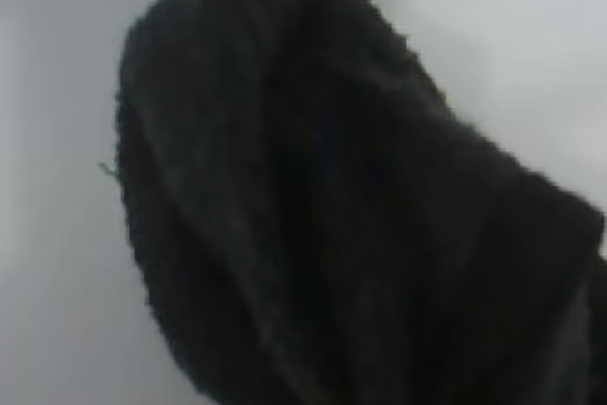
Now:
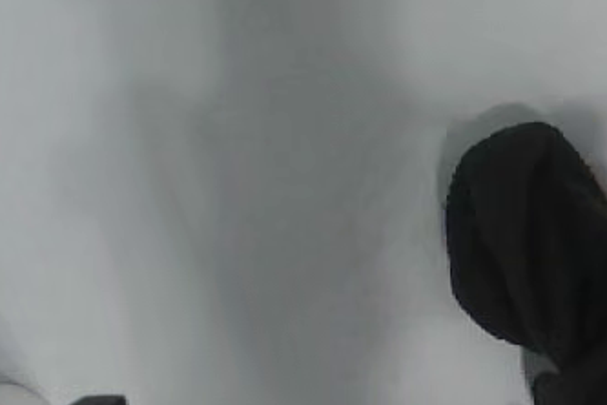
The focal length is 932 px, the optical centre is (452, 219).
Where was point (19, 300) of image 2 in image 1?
out of view
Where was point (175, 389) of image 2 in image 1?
out of view
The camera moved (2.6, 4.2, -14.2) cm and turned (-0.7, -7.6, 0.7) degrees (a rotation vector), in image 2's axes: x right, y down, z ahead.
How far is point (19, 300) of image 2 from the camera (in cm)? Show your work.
Same point in image 1: out of view, so can't triangulate
Depth: about 30.6 cm
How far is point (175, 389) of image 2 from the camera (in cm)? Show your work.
Same point in image 1: out of view, so can't triangulate
Depth: about 28.9 cm
